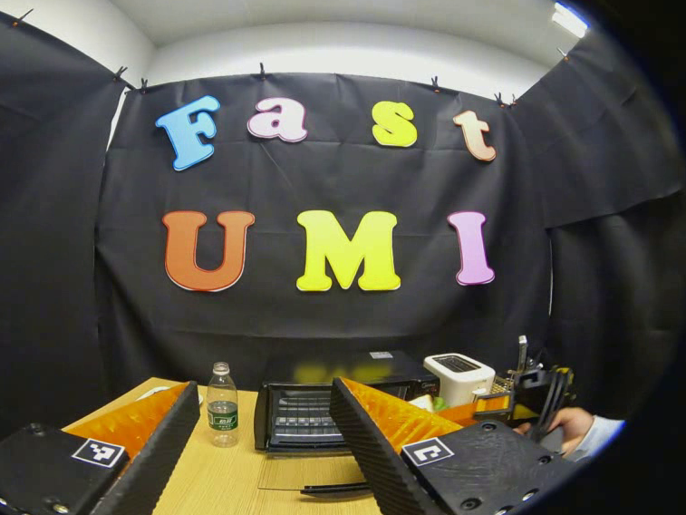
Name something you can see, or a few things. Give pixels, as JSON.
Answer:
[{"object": "water bottle", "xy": [222, 404]}, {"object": "glass door", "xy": [308, 475]}]

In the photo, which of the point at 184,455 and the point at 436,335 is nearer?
the point at 184,455

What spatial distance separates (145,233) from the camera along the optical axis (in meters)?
0.776

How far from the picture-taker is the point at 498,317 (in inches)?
36.55

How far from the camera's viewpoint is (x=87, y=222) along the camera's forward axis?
64.0 centimetres

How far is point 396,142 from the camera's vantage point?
1.005 metres

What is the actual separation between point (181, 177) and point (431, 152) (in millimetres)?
912

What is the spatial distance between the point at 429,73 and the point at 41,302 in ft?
6.219

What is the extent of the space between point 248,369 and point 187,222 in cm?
56.2

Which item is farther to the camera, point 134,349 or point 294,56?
point 294,56

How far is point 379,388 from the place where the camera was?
0.438 meters

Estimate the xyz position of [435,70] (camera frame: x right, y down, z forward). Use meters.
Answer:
(0.566, -1.072, 1.161)

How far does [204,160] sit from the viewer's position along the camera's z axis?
0.864m

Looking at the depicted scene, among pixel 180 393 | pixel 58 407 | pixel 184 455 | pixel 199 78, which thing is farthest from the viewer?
pixel 199 78

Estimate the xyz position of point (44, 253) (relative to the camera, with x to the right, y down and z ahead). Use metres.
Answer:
(-0.806, -0.014, 0.480)

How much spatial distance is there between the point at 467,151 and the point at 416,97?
0.343 metres

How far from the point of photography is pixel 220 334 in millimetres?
781

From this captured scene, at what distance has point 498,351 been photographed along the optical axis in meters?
0.909
